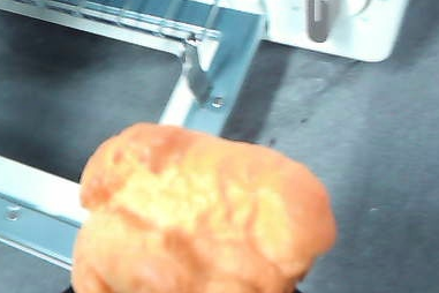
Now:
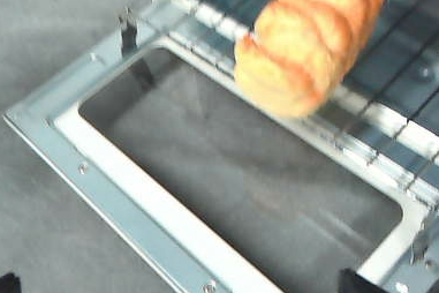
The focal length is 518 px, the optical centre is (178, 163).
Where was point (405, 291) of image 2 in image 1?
[201, 136]
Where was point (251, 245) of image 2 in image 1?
[64, 156]
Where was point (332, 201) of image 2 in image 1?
[130, 81]
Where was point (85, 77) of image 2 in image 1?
out of view
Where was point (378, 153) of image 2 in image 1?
[144, 13]
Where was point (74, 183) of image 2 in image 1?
out of view
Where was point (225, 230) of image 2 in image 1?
[33, 152]
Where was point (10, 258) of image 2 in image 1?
out of view
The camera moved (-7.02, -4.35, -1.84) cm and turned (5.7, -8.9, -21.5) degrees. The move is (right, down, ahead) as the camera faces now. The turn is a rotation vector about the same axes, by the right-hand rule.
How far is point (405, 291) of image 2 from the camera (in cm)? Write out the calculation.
In image 1: (201, 136)
Lens distortion: small
Corrected for the turn = (201, 136) rotated by (-5.7, 8.9, 21.5) degrees = (280, 212)
Disparity in x = 280 - 405 = -125 px
Pixels from centre = 280 - 178 = 102 px
Depth = (focal length × move right - pixels from centre × move ahead) / disparity = (518 × (-7.02) - 102 × (-1.84)) / (-125) = (-3636.36 - (-187.68)) / (-125) = -3448.68 / (-125) = 27.6 cm
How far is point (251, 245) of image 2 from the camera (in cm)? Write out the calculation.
In image 1: (64, 156)
Lens distortion: small
Corrected for the turn = (64, 156) rotated by (-5.7, 8.9, 21.5) degrees = (145, 180)
Disparity in x = 145 - 251 = -106 px
Pixels from centre = 145 - 178 = -33 px
Depth = (focal length × move right - pixels from centre × move ahead) / disparity = (518 × (-7.02) - (-33) × (-1.84)) / (-106) = (-3636.36 - 60.72) / (-106) = -3697.08 / (-106) = 34.9 cm
